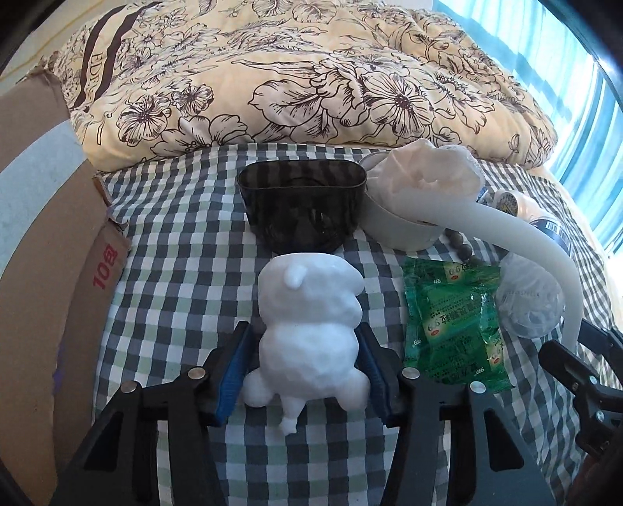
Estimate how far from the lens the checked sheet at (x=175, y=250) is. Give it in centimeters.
15.1
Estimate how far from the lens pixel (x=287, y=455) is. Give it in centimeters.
8.5
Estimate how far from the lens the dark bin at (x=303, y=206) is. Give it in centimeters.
13.4
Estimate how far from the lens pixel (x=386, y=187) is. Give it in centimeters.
14.8
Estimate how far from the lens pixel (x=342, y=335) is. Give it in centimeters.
9.1
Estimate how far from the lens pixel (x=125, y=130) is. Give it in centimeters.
17.2
